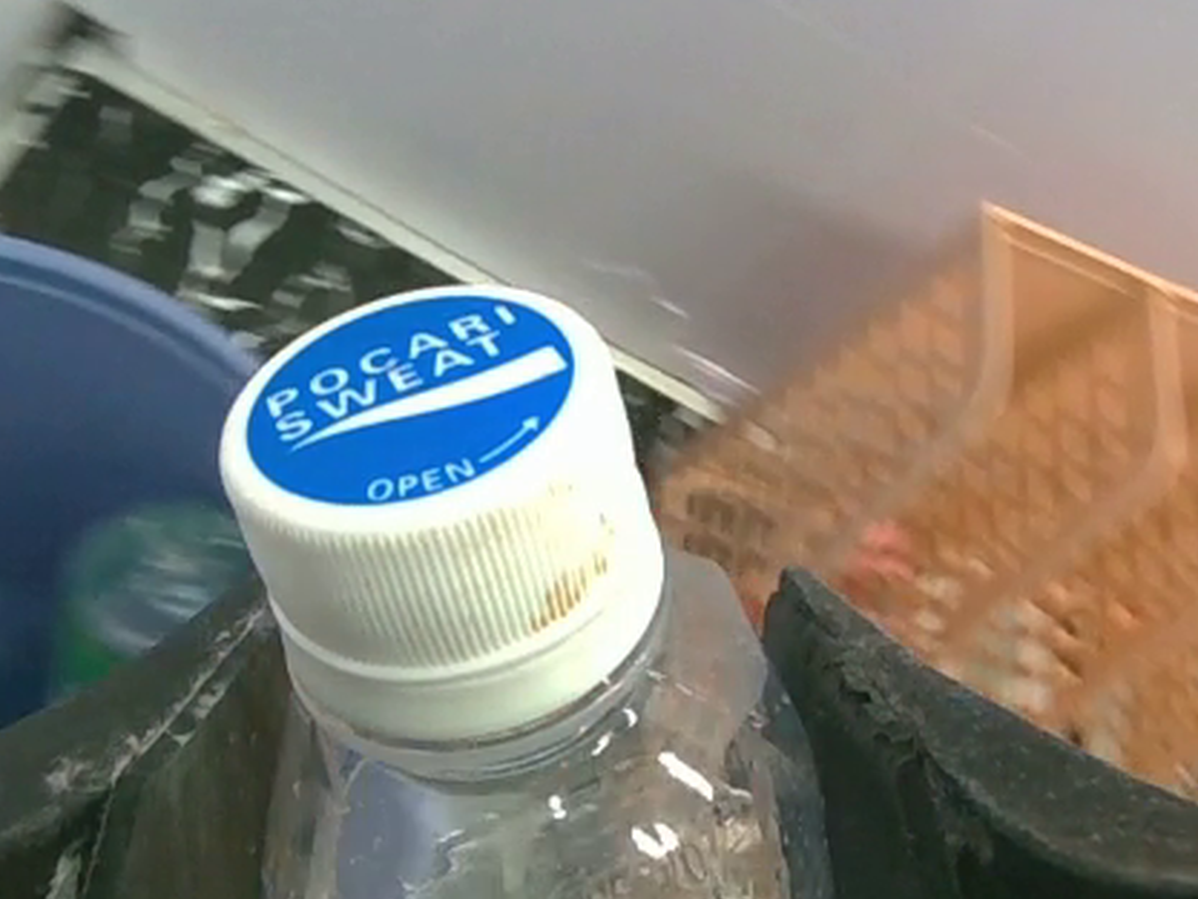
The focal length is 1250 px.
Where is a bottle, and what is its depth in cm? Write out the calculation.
Pixel: (544, 863)
Edges: (290, 721), (777, 684)
Apparent size = sqrt((777 - 290)^2 + (721 - 684)^2) = 488 px
Actual size ≈ 4.8 cm
Distance from the camera = focal length * actual size / apparent size = 1250 * 4.8 / 488 = 12.3 cm
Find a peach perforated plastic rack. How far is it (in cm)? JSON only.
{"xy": [1187, 532], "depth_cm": 54.2}
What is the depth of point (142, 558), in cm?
32.8
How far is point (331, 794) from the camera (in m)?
0.114
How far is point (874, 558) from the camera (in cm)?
58.9
